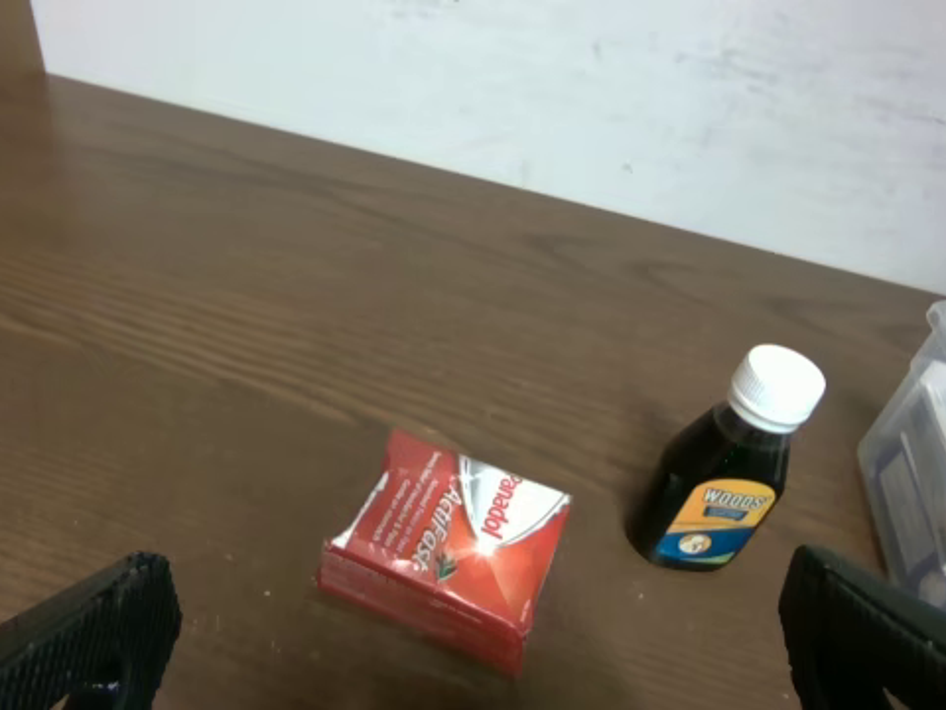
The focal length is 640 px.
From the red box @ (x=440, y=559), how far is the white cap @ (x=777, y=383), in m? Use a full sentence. A straight line from the red box @ (x=440, y=559) to the white cap @ (x=777, y=383) would be 0.141 m long.
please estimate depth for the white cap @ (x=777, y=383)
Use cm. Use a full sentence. Measured from the camera, the white cap @ (x=777, y=383) is 23.3 cm away.
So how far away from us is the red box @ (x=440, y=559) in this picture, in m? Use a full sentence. The red box @ (x=440, y=559) has a depth from the camera of 0.242 m.
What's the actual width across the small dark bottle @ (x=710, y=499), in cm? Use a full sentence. The span of the small dark bottle @ (x=710, y=499) from edge to edge is 4.5 cm.
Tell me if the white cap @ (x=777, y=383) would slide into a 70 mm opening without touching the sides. Yes.
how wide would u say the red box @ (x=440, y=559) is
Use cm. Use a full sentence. A grasp on the red box @ (x=440, y=559) requires a jaw opening of about 7.5 cm.
